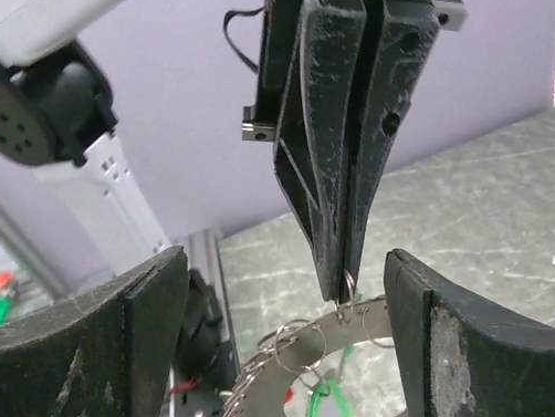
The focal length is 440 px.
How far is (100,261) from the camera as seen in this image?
824 millimetres

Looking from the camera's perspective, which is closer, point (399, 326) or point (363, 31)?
point (399, 326)

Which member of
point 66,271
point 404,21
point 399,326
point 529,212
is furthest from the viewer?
point 66,271

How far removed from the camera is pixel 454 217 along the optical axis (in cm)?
66.3

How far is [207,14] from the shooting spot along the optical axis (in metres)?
0.645

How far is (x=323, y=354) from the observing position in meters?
0.198

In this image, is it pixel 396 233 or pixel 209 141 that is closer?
pixel 396 233

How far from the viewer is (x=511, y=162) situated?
726mm

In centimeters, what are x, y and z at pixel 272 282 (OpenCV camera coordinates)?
(-0.7, 11.4, 67.6)

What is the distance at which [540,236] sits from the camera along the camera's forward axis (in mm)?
582

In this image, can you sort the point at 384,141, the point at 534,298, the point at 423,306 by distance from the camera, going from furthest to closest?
1. the point at 534,298
2. the point at 384,141
3. the point at 423,306

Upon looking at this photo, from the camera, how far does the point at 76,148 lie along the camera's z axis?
346 mm

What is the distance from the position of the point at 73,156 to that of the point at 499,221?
0.567 metres

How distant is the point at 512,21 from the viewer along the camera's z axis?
74.2cm

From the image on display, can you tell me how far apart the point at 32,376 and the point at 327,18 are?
0.133 m

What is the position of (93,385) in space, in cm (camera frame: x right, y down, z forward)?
(-3.5, 3.4, 8.4)

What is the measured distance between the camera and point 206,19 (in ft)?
2.128

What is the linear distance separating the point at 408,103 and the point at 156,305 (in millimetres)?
119

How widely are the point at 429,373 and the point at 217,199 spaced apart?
2.397 feet

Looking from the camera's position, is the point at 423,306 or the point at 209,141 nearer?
the point at 423,306

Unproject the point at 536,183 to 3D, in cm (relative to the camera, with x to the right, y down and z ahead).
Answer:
(41.2, -4.0, 66.5)

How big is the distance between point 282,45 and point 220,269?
1.960ft

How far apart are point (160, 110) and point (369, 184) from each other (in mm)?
593
